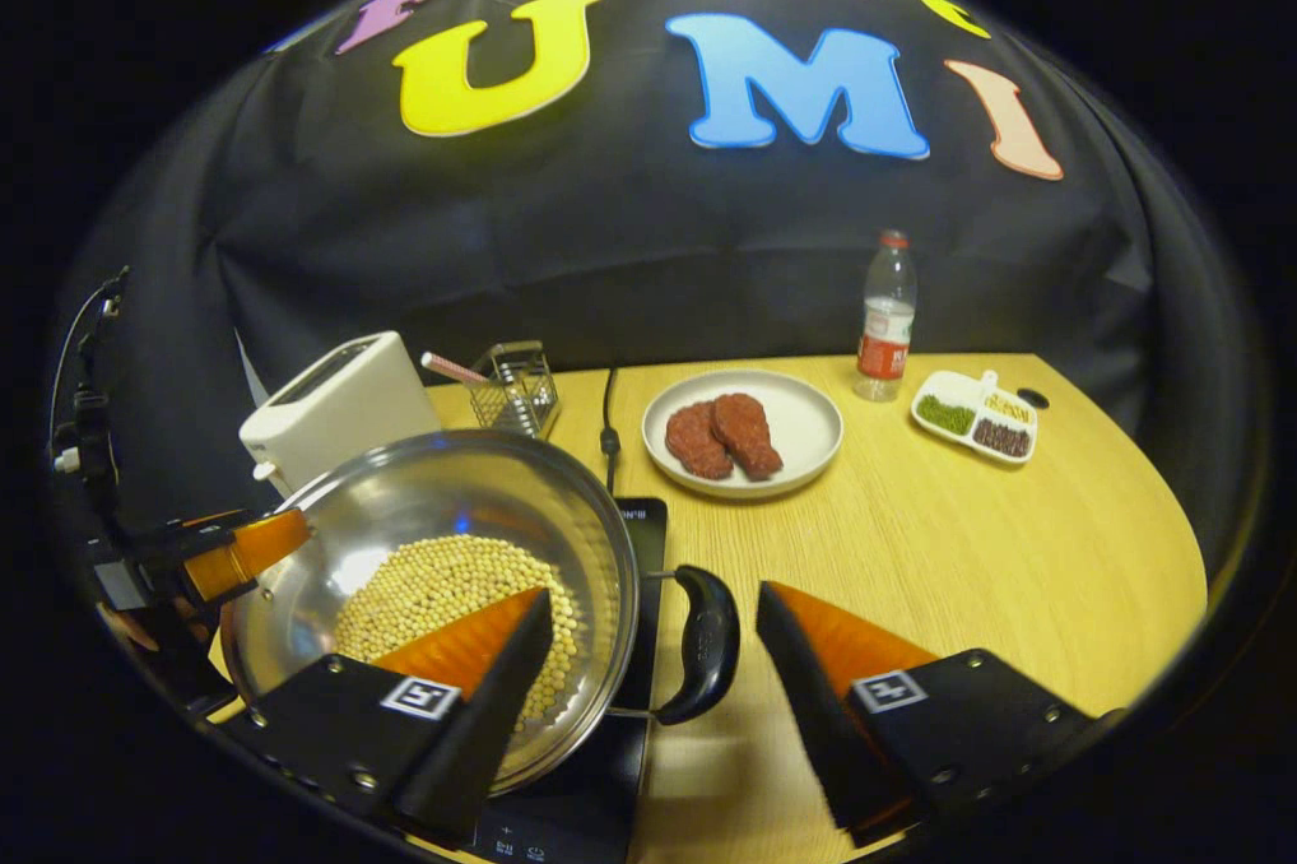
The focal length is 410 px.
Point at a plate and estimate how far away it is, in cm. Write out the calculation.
Location: (805, 419)
Opposite edges: (642, 433), (841, 433)
Span in the image = 841 - 642 = 199 px
Actual span ≈ 20.3 cm
Depth = focal length · actual span / span in the image = 410 · 20.3 / 199 = 41.8 cm
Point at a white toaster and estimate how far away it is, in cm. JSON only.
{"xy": [353, 403], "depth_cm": 29.4}
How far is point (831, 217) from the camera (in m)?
0.426
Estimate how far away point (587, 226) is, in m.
0.459
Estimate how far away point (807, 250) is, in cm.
46.1
